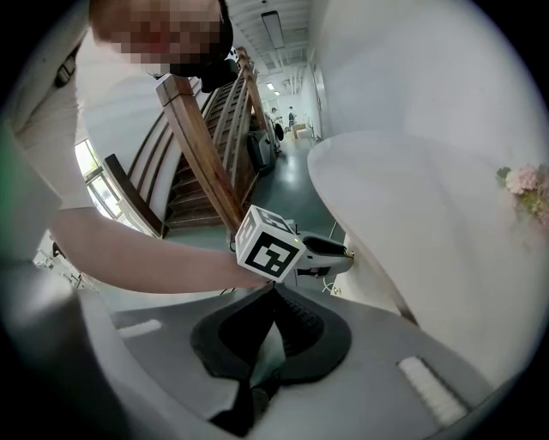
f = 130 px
Of the spot at (162, 168) and the spot at (259, 232), the one with the larger depth is the spot at (162, 168).
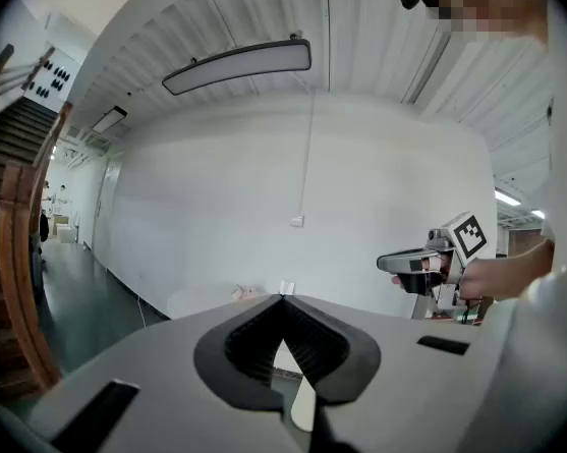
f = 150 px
Of the spot at (189, 118) and the spot at (227, 187), the one with the larger depth is the spot at (189, 118).
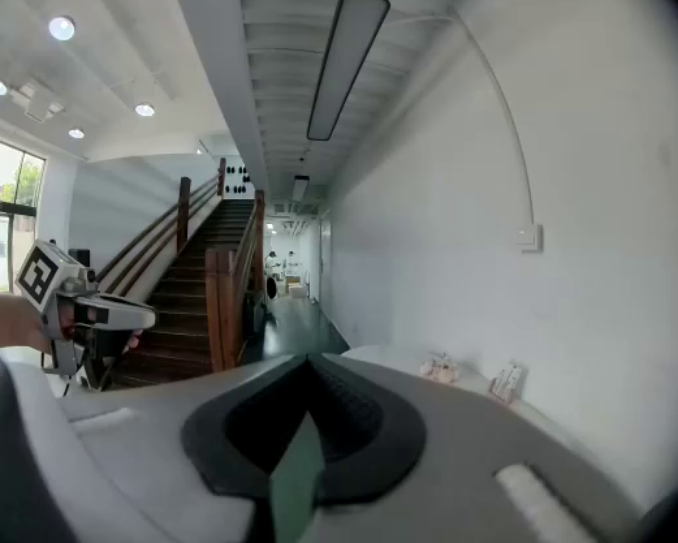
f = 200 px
Of the spot at (340, 146) and the spot at (141, 133), the one with the larger depth is the spot at (141, 133).
